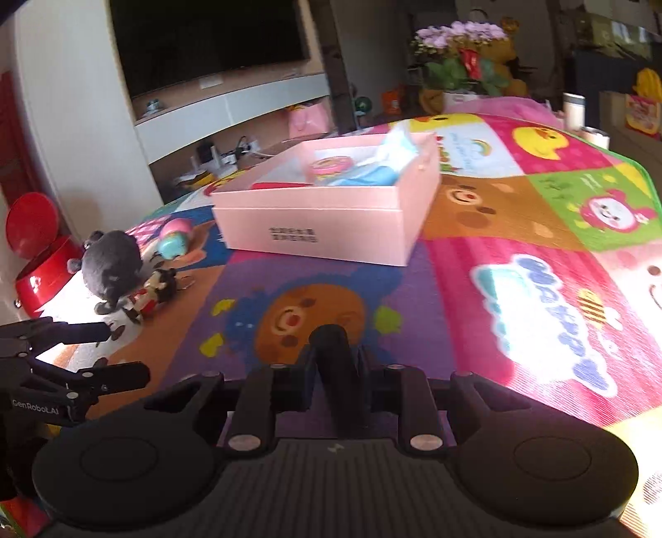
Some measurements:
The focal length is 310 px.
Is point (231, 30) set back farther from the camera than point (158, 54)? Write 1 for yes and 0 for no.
1
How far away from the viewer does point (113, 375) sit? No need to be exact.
15 cm
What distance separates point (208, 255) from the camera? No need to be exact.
33 cm
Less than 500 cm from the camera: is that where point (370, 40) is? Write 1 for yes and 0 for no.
1
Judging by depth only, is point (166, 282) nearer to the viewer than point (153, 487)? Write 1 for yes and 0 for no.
0
